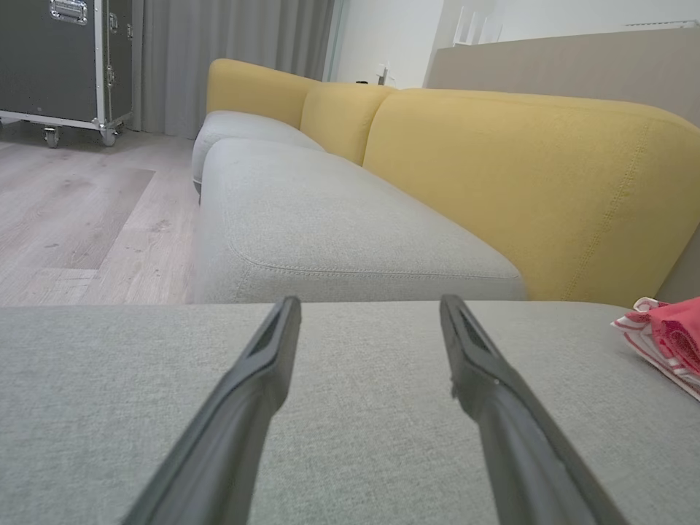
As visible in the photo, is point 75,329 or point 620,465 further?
point 75,329

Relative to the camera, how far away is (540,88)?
1.096 metres

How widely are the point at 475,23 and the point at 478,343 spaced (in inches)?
77.45

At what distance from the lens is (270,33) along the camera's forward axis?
3.082 m

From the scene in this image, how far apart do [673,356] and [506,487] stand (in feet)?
1.110

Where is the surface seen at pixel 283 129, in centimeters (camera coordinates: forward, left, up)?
(197.2, 35.9, 71.9)

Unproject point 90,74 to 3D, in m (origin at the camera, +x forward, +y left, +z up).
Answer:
(1.908, 1.359, 0.988)

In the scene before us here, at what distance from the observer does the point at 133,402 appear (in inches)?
6.98

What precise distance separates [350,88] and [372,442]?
6.273ft

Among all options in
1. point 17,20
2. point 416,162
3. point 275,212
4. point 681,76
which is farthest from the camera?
point 17,20

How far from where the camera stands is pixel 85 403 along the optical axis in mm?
172

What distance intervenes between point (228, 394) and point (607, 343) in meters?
0.413

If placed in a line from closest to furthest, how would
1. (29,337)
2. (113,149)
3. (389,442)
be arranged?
(389,442)
(29,337)
(113,149)

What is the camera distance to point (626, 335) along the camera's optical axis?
331mm

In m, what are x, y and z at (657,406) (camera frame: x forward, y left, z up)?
(0.254, -0.240, -0.112)

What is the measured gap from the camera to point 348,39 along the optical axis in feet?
9.109

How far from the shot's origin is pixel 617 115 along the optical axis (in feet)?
1.989

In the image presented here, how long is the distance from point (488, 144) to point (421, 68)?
43.94 inches

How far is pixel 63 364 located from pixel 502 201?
0.803m

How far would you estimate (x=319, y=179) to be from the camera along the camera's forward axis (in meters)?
0.854

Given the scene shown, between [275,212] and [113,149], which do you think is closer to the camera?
[275,212]

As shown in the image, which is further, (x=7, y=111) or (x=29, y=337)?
(x=7, y=111)

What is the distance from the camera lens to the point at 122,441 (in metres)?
0.155
